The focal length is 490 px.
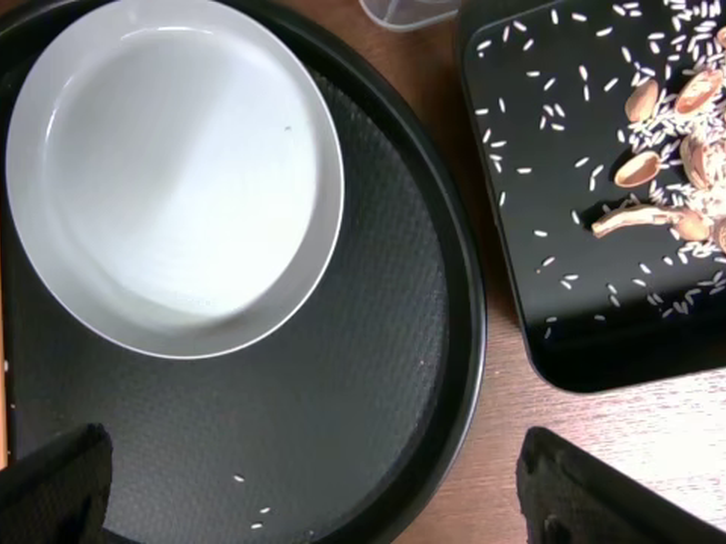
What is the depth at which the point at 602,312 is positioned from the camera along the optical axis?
0.266 m

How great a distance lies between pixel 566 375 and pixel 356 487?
136 millimetres

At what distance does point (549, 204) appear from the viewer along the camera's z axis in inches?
10.12

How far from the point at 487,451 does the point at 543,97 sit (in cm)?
19.2

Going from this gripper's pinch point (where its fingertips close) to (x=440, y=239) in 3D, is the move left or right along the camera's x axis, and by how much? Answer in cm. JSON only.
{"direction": "right", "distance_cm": 5.0}

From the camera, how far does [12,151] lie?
0.247 meters

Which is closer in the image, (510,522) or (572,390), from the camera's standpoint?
(572,390)

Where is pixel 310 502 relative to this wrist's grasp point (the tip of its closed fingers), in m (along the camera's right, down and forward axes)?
(-0.022, 0.106, 0.203)

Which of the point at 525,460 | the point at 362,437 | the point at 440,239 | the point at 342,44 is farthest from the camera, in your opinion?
the point at 362,437

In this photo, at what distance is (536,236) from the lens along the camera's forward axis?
0.260 metres

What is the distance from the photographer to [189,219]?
26.8 centimetres

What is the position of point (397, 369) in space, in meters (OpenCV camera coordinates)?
(0.018, 0.054, 0.278)

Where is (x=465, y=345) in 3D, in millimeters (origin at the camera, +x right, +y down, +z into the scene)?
(52, 38, 262)

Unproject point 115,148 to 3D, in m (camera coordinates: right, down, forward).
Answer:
(-0.139, -0.069, 0.262)

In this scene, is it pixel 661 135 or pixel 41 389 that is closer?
pixel 661 135

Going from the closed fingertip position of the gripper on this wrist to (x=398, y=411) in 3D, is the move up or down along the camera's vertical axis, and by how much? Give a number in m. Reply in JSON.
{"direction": "down", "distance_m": 0.045}

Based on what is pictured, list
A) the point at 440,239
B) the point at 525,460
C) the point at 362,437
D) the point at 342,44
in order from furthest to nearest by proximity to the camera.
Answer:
the point at 362,437 > the point at 440,239 > the point at 342,44 > the point at 525,460

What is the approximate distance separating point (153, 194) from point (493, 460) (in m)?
0.246

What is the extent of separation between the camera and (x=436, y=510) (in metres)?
0.297

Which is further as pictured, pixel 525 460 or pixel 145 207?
pixel 145 207

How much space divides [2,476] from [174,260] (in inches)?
8.62

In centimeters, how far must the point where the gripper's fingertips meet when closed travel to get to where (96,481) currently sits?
4.0

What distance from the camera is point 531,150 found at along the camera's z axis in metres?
0.252

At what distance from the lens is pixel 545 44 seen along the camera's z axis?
24.3 cm

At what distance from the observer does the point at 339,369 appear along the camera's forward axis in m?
0.280

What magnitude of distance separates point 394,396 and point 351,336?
4.2cm

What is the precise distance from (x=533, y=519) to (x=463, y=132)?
0.662 ft
